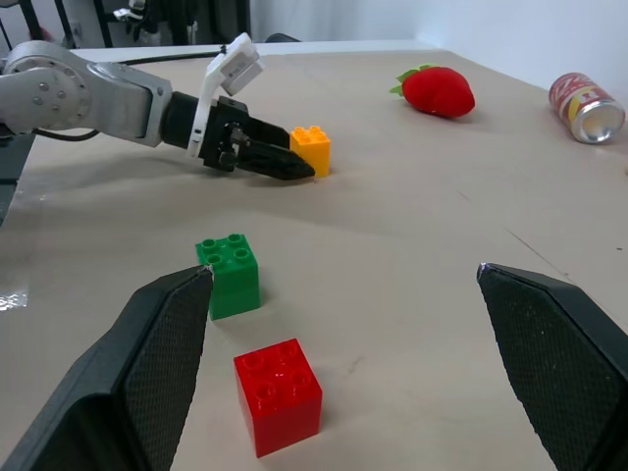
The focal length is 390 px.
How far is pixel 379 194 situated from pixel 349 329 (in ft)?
0.516

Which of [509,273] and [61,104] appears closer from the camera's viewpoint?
[509,273]

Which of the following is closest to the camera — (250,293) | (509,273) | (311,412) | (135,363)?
(135,363)

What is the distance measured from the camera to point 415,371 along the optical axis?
0.661 feet

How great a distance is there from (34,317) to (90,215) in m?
0.104

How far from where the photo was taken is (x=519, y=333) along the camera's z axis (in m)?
0.083

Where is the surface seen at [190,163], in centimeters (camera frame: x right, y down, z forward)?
(-11.6, -7.0, 38.0)

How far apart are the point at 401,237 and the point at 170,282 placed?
236mm

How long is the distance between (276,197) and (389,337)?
16.4 centimetres

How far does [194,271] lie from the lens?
0.091 m

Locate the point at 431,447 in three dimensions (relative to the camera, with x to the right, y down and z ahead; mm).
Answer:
(53, 93, 167)

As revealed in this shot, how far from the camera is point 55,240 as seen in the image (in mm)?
278

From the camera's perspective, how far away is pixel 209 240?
23.2 centimetres

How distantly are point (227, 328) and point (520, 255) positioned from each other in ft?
0.709

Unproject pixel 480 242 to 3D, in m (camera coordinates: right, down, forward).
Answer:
(0.131, 0.006, 0.296)

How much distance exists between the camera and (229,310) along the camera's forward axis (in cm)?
22.8

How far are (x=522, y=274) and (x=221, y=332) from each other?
174 millimetres

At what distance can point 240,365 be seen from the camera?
166 mm

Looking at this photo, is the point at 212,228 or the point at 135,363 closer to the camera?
the point at 135,363

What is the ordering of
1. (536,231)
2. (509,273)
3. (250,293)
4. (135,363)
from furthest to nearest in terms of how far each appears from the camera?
(536,231)
(250,293)
(509,273)
(135,363)

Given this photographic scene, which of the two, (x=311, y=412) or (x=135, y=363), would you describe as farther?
(x=311, y=412)

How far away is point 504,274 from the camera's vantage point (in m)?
0.088

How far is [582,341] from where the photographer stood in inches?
2.56
